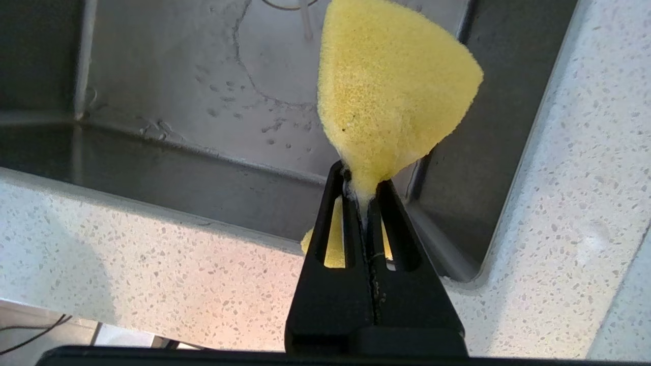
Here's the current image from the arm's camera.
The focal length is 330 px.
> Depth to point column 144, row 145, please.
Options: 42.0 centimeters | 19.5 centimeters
42.0 centimeters
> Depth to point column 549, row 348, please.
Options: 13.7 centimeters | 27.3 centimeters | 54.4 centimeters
27.3 centimeters
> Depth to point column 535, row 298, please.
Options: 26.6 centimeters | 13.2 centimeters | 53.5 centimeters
26.6 centimeters
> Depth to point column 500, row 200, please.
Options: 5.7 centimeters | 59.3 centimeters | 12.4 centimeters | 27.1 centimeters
27.1 centimeters
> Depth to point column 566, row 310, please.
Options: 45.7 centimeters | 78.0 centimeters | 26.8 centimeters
26.8 centimeters
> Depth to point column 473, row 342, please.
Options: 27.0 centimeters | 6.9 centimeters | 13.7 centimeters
27.0 centimeters
